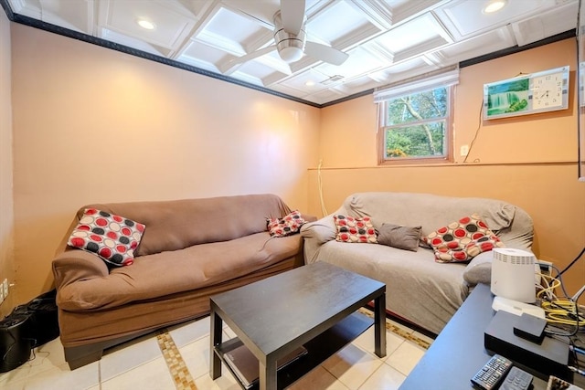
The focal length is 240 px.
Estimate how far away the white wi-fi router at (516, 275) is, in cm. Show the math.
Edge pixels: (513, 248), (513, 300)
Actual size ≈ 26.8 cm
Apparent size = 300 - 248 = 52 px
Distance from the camera = focal length × actual size / apparent size = 240 × 26.8 / 52 = 123.7 cm
